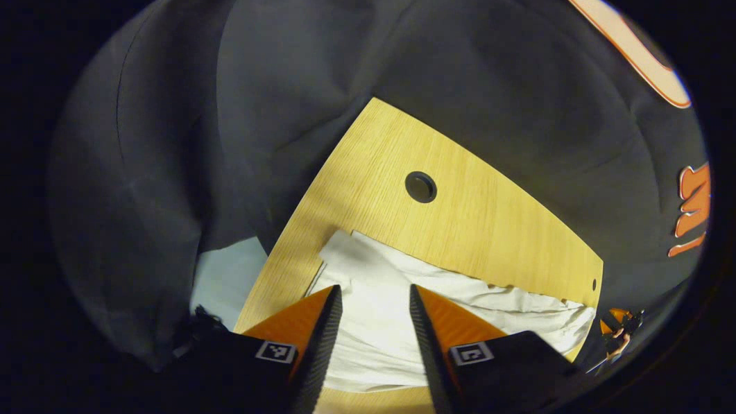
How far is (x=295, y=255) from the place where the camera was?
262mm

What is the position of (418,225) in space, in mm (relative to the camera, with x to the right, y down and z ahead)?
(77, 33, 330)

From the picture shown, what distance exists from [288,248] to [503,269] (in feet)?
1.22

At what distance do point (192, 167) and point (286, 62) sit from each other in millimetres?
312

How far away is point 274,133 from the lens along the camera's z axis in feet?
1.10

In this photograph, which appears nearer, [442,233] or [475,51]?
[475,51]

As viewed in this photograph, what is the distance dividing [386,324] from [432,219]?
194 millimetres

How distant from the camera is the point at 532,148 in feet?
1.06

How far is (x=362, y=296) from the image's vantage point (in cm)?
26.2

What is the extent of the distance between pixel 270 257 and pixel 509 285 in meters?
0.41

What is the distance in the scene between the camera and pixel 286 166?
409 mm

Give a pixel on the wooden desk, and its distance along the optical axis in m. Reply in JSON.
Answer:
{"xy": [474, 219], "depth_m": 0.369}

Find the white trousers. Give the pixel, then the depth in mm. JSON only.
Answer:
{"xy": [382, 312], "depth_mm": 262}

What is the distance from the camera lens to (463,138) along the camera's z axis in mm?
403

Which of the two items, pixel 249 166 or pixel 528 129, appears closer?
pixel 528 129

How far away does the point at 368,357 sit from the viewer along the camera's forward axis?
23.0 centimetres

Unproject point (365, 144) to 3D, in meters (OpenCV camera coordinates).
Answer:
(-0.004, -0.118, 0.356)

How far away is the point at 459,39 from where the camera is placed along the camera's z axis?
198 mm

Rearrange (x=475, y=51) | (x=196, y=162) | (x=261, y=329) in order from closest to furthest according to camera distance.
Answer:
(x=261, y=329), (x=475, y=51), (x=196, y=162)
